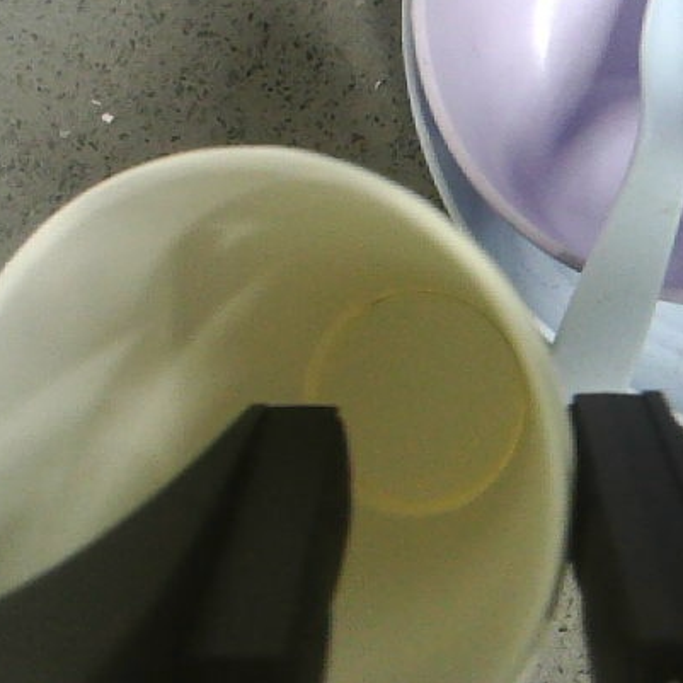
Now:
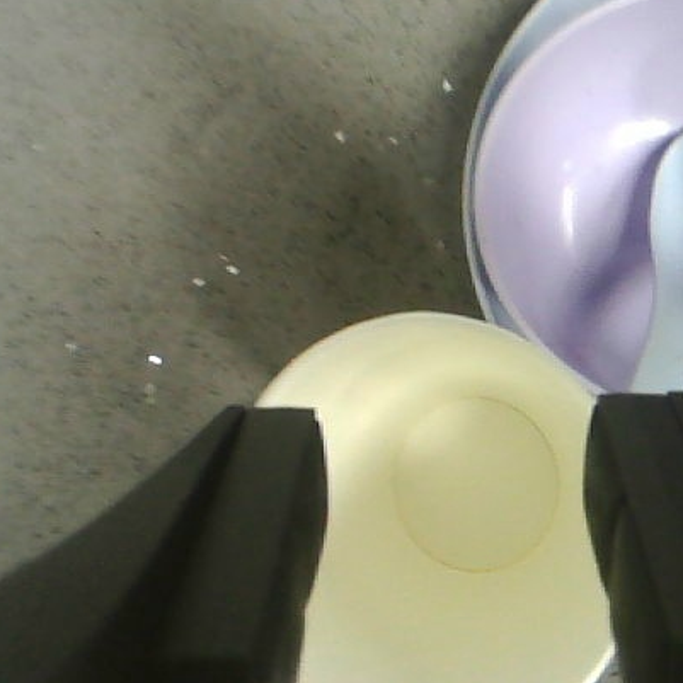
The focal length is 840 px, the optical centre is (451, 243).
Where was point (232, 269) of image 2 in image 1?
[107, 118]
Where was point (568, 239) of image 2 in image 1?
[536, 65]
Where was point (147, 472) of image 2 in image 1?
hidden
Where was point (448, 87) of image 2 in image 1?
out of view
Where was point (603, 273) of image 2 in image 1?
[584, 114]
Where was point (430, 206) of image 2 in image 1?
[361, 33]
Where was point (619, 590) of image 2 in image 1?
on the gripper
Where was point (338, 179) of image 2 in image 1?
out of view
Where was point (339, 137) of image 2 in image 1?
out of view
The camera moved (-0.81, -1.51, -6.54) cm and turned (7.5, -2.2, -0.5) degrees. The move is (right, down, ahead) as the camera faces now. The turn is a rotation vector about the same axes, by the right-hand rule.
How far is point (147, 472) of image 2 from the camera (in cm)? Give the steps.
In image 1: hidden, so can't triangulate
Estimated depth ≈ 31.8 cm
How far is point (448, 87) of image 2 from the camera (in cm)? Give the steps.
In image 1: out of view, so can't triangulate
Estimated depth ≈ 33.0 cm
